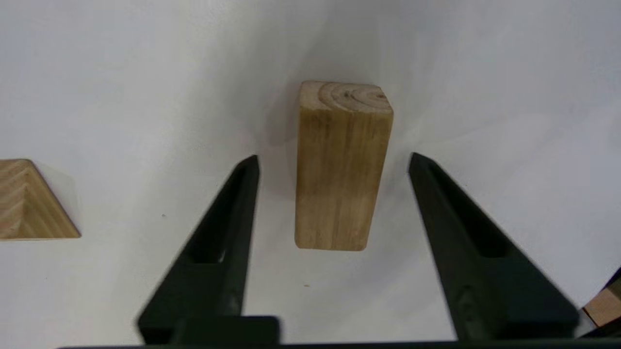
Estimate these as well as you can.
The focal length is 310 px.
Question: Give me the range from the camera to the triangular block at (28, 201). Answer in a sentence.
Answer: Measured from the camera, the triangular block at (28, 201) is 5.4in away.

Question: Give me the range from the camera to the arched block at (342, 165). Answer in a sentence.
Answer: From where the picture was taken, the arched block at (342, 165) is about 4.1in away.

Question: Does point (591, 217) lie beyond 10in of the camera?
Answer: Nope.

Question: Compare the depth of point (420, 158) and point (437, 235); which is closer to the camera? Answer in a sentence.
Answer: Of point (420, 158) and point (437, 235), nearest the camera position is point (437, 235).

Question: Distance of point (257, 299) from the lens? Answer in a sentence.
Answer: Point (257, 299) lies at roughly 7.6in from the camera.

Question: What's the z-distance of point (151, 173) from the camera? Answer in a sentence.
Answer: The distance from the camera to point (151, 173) is 5.6in.

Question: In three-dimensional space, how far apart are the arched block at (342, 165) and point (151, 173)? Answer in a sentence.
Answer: distance from the arched block at (342, 165) to point (151, 173) is roughly 3.6in

